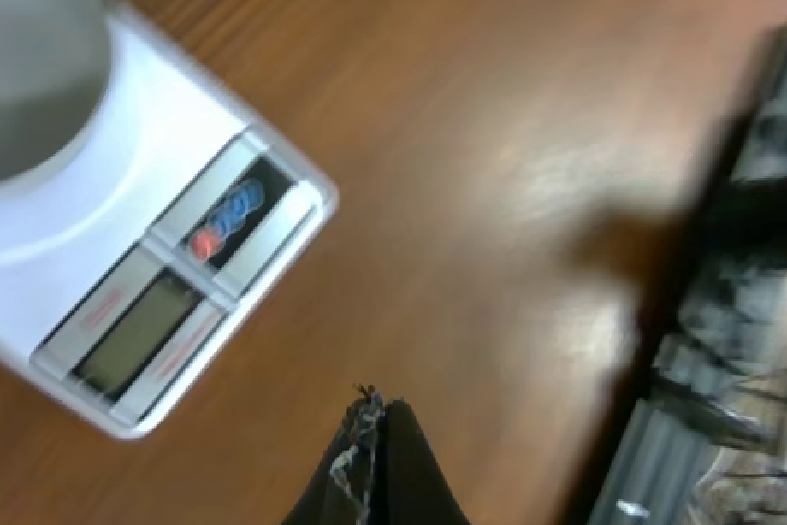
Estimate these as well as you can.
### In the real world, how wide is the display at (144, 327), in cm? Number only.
2

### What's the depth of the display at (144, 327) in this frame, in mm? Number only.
262

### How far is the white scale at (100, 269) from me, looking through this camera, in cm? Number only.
26

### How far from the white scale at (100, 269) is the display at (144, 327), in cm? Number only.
3

